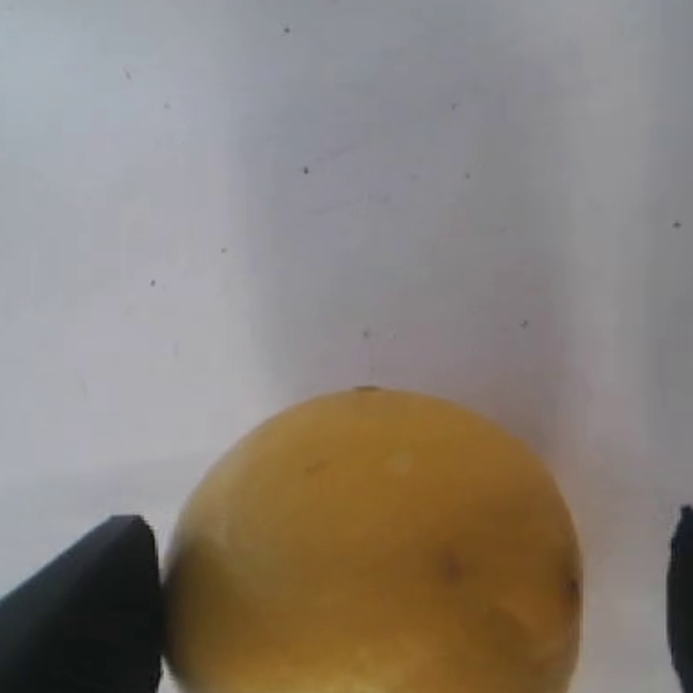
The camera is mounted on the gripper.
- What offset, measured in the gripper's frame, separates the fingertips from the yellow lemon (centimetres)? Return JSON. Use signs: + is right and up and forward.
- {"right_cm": -0.5, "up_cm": 1.3, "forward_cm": -1.5}
